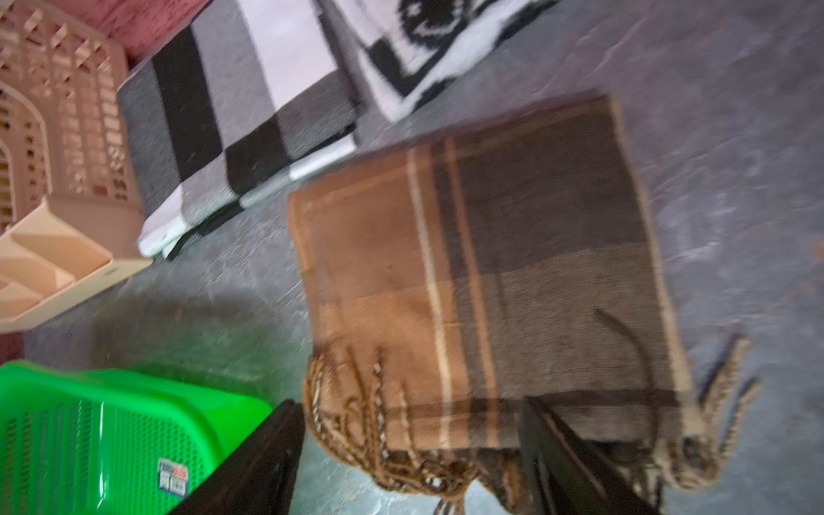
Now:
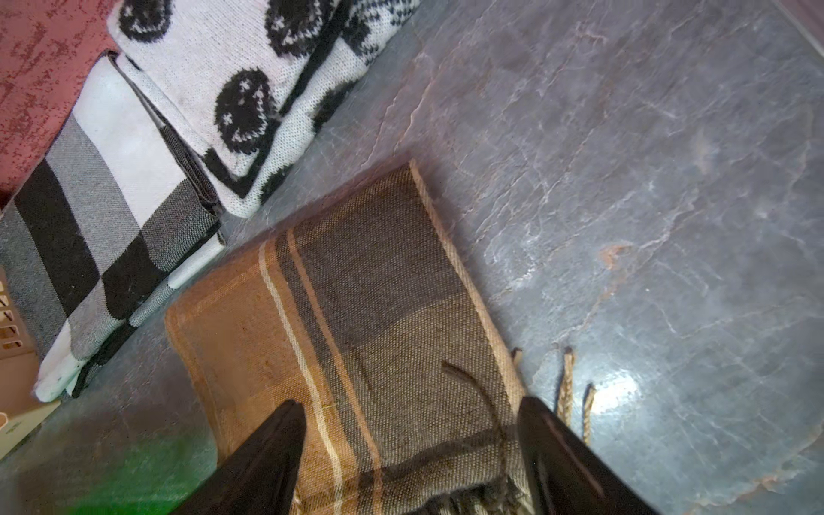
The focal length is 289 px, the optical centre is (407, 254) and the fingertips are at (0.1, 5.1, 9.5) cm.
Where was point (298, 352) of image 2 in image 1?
[428, 265]
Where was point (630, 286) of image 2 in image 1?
out of view
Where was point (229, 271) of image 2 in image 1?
[370, 168]
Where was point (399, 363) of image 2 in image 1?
[544, 300]
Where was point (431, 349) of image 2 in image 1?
[585, 294]
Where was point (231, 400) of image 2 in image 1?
[339, 296]
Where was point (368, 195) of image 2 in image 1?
[557, 118]
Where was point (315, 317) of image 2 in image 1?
[458, 232]
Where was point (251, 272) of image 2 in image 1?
[397, 173]
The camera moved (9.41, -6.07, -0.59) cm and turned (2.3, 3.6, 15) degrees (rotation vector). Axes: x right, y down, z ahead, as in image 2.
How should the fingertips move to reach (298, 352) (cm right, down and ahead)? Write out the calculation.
In image 1: (428, 265)
Lens distortion: small
Without the rotation = (428, 265) rotated by (-2.3, -3.6, -15) degrees = (414, 273)
Disparity in x = 414 − 298 = 116 px
Pixels from centre = 414 − 407 = 7 px
Depth = (focal length × move right − pixels from centre × move ahead) ÷ disparity = (289 × 9.41 − 7 × (-0.59)) ÷ 116 = (2719.49 − (-4.13)) ÷ 116 = 2723.62 ÷ 116 = 23.5 cm
Right of the camera ≈ -8.9 cm
Down from the camera ≈ 7.5 cm
From the fingertips = (right, down, depth) − fingertips = (-8.9, 7.5, 23.5) − (0.1, 5.1, 9.5) = (-9.0, 2.4, 14.0) cm
Would the fingertips close on that exact spot? no
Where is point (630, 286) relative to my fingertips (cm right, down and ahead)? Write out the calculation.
In image 1: out of view, so can't triangulate
Depth by eye ≈ 19.4 cm
Right of the camera ≈ 15.0 cm
Down from the camera ≈ 2.0 cm
From the fingertips = (right, down, depth) − fingertips = (15.0, 2.0, 19.4) − (0.1, 5.1, 9.5) = (14.9, -3.1, 9.9) cm
Would the fingertips close on that exact spot? no
